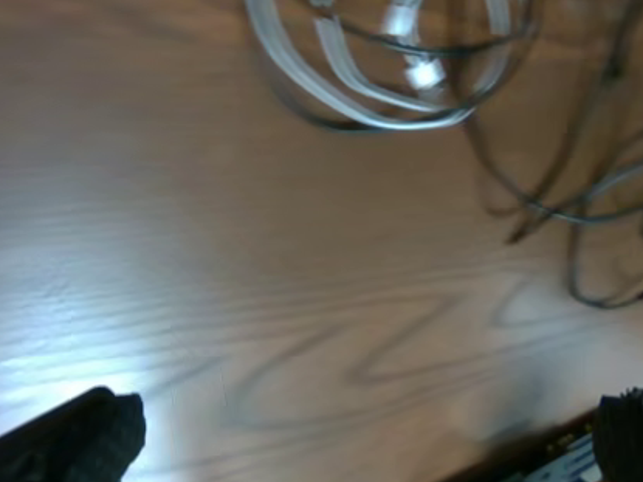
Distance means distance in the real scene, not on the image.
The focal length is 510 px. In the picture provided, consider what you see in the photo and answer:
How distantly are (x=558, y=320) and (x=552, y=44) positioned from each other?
0.852 feet

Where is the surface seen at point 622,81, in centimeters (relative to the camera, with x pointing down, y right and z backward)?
(-14.2, 26.7, -42.0)

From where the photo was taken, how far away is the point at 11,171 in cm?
23.6

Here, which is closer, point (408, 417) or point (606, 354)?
point (408, 417)

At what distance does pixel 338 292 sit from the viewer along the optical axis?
1.116ft

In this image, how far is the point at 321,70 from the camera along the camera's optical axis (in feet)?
0.949

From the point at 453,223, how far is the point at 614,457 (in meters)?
0.283

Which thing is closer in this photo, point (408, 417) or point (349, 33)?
point (349, 33)

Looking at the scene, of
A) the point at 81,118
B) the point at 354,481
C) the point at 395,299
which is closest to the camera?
the point at 81,118

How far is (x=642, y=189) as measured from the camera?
1.587 ft

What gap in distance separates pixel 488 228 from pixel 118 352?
0.901 ft

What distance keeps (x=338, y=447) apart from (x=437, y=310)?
128mm

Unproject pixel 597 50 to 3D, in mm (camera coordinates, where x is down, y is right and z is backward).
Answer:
(-158, 228, -393)

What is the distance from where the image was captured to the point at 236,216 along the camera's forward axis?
29.1cm

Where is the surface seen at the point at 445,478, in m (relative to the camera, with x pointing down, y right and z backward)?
(0.222, 0.116, -0.461)

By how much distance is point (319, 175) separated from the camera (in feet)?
1.010

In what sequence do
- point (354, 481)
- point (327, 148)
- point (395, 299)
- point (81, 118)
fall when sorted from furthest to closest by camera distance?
point (354, 481) → point (395, 299) → point (327, 148) → point (81, 118)

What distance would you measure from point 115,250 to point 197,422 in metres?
0.122

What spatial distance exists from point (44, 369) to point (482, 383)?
344mm

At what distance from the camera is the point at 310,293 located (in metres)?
0.330

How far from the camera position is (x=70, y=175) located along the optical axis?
247mm

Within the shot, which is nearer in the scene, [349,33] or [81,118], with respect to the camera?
[81,118]

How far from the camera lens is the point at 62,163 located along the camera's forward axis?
0.245 meters
